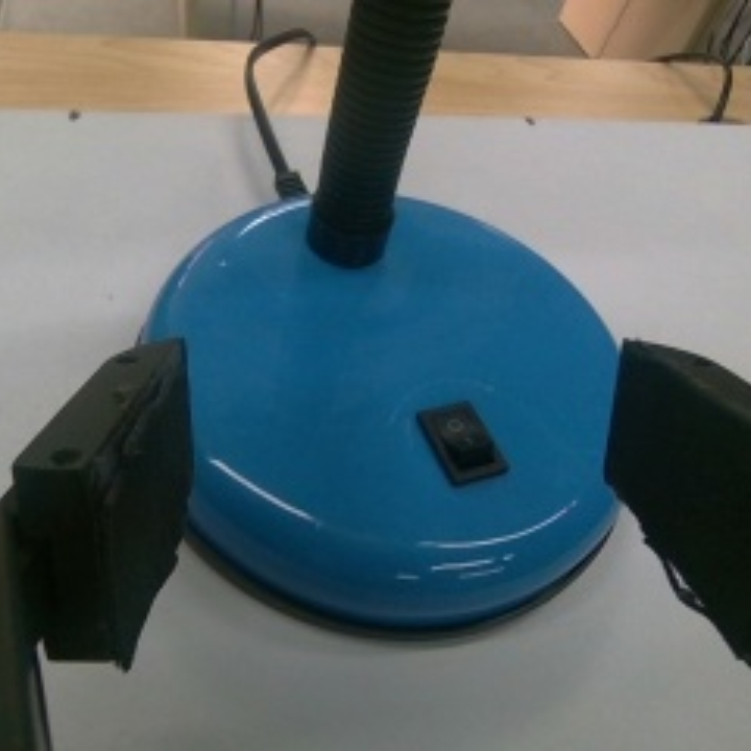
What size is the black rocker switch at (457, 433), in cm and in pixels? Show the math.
Physical size ≈ 1.9 cm
Endpoints: (443, 407), (481, 476)
Size in pixels = √((481 − 443)² + (476 − 407)²) = 79 px
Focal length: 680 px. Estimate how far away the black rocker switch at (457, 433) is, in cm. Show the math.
Distance = focal length × physical size ÷ size in pixels = 680 × 1.9 ÷ 79 = 16.4 cm
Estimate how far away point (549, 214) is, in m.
0.274
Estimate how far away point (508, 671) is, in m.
0.159
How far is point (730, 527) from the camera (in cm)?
7.9
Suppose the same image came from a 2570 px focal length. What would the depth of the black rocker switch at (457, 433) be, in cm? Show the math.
Distance = focal length × physical size ÷ size in pixels = 2570 × 1.9 ÷ 79 = 61.8 cm
